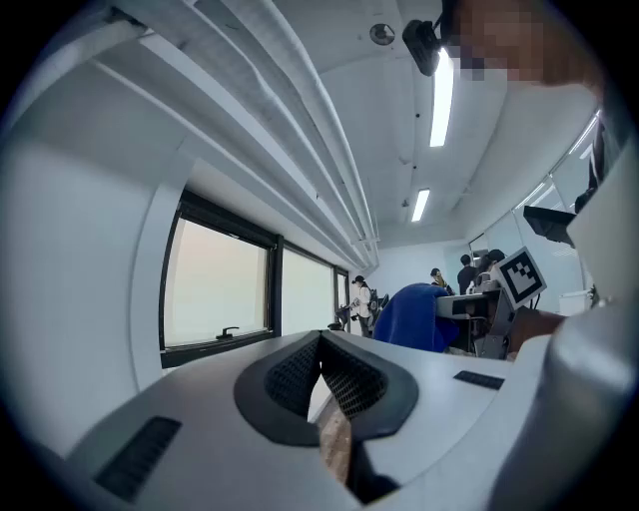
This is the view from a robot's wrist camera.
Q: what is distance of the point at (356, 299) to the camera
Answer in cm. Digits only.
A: 287.5
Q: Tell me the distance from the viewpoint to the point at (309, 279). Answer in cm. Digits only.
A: 204.3
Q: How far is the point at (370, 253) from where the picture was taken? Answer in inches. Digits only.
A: 121.0
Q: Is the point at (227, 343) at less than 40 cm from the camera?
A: No.
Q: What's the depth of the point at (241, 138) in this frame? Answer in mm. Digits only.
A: 653
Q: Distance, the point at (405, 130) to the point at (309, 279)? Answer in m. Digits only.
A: 2.577
